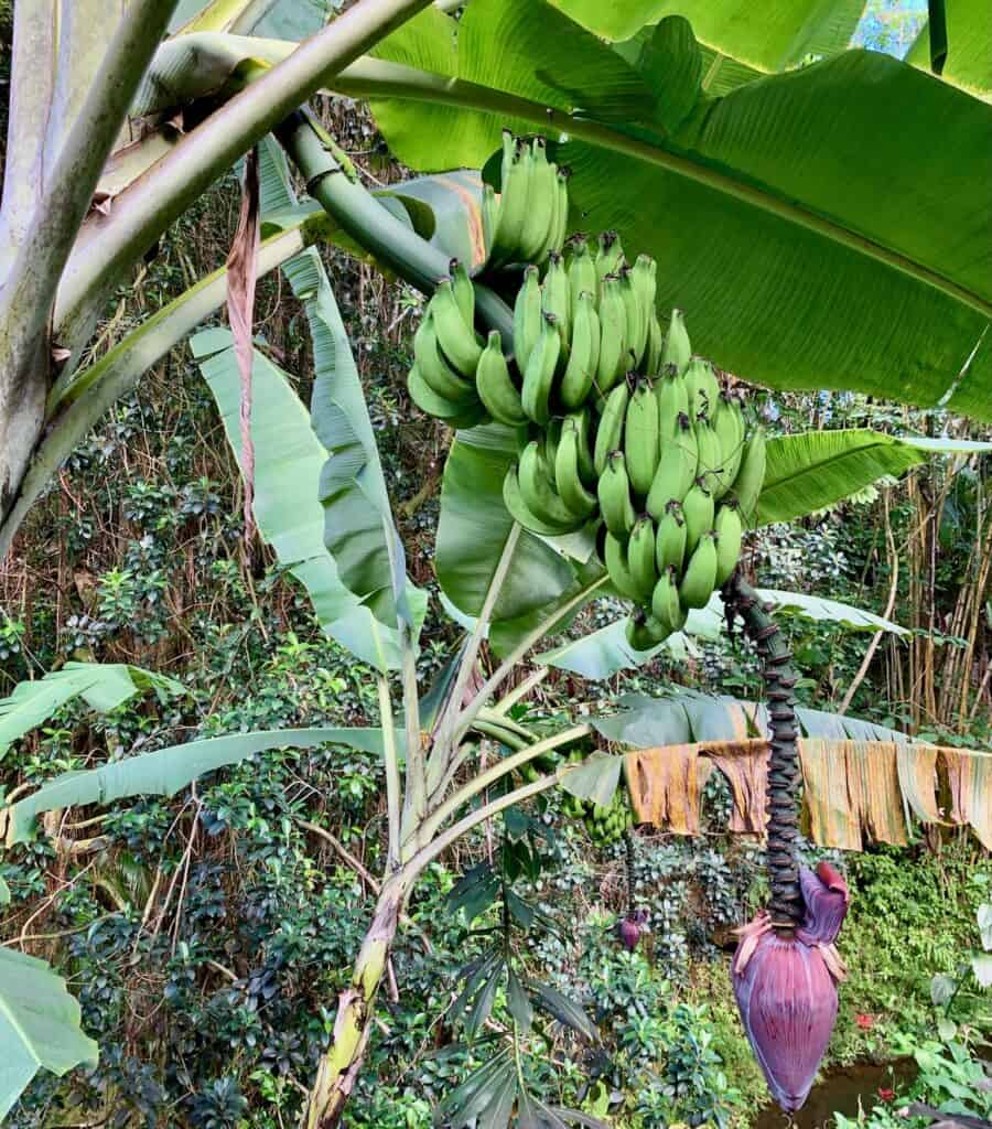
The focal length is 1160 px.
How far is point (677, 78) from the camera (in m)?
2.460
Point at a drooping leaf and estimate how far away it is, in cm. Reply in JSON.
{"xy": [293, 492], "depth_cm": 392.7}
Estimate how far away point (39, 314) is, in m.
2.106
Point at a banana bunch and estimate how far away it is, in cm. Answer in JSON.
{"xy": [600, 814], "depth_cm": 382.6}
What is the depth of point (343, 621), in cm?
401.7
